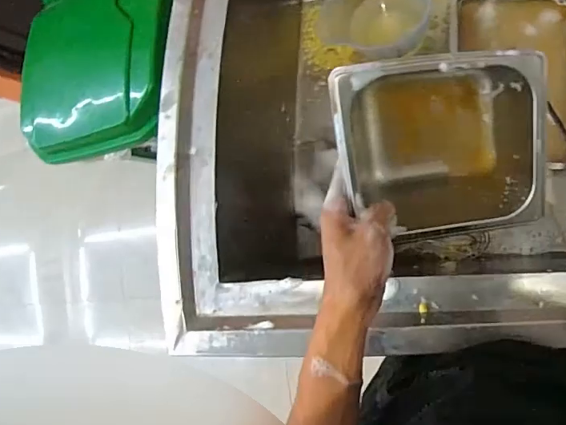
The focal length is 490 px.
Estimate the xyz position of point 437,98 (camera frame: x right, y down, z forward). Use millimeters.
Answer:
(148, -117, 470)

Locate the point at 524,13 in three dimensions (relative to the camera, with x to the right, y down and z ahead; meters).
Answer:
(0.360, -0.342, 0.693)

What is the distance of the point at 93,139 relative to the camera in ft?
2.69

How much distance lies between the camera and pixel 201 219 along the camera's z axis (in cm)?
59.0

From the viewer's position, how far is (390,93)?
498mm

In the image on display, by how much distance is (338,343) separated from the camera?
15.18 inches

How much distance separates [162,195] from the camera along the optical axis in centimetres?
59.8

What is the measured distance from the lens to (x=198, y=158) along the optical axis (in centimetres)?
59.4

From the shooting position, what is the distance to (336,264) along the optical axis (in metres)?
0.40

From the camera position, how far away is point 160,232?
0.60 metres

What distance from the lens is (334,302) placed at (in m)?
0.39

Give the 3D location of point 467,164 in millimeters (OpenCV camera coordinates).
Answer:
(184, -51, 471)
